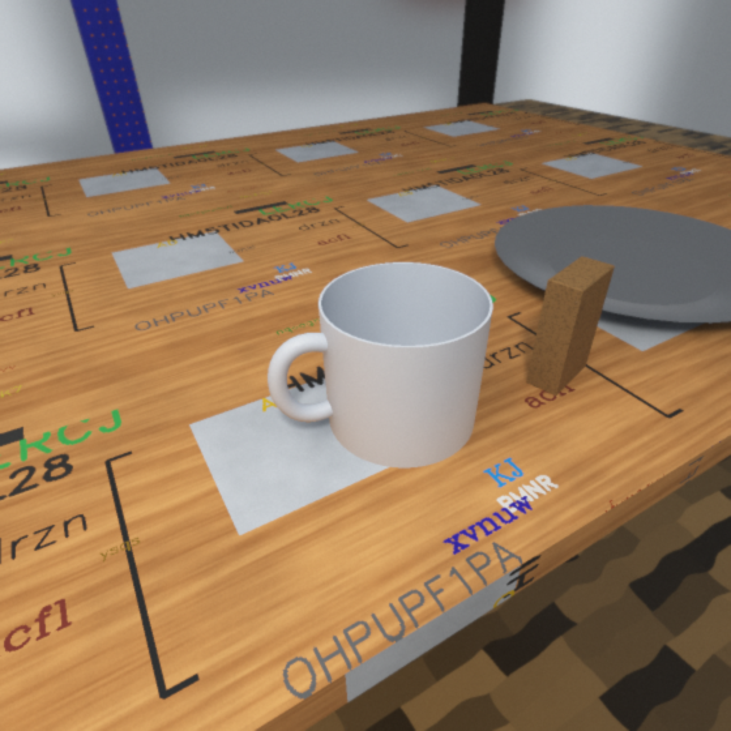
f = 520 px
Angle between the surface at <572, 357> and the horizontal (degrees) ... 89
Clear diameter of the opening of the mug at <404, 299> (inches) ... 3.4
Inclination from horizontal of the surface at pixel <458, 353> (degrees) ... 90
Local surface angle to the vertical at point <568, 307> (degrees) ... 0
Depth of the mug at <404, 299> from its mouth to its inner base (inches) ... 2.9
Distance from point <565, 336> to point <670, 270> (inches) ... 9.0
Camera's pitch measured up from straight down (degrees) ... 54
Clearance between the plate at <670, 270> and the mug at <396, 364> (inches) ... 4.9
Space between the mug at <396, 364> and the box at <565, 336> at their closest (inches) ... 1.7
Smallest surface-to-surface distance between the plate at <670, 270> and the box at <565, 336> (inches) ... 1.8
